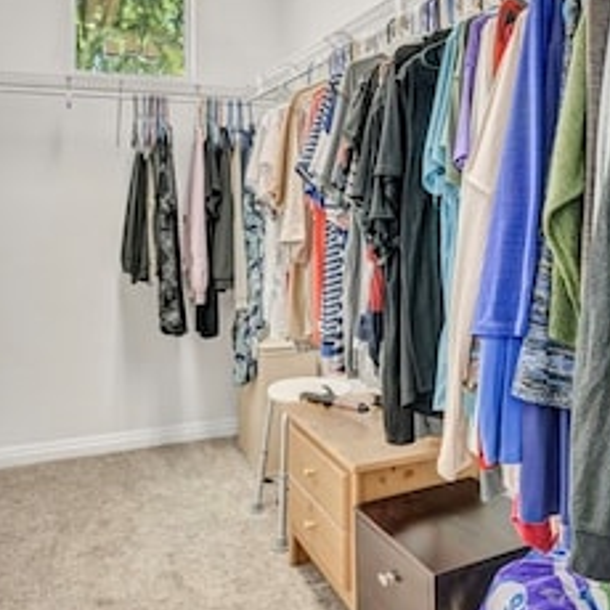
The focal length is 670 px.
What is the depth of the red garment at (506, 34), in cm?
115.4
